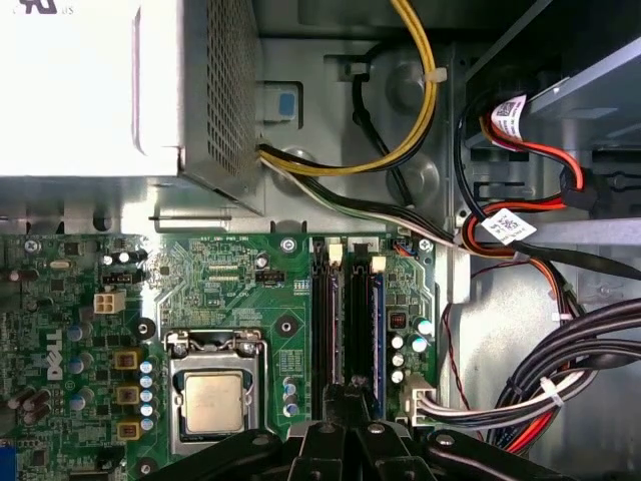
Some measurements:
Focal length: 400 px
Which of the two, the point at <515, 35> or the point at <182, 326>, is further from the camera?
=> Of the point at <515, 35> and the point at <182, 326>, the more distant from the viewpoint is the point at <182, 326>.
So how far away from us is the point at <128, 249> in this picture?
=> The distance between the camera and the point at <128, 249> comes out to 20.7 centimeters.
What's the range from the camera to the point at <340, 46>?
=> From where the picture was taken, the point at <340, 46> is about 22.0 centimeters away.
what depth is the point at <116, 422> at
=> The distance between the camera and the point at <116, 422> comes out to 20.7 centimeters.
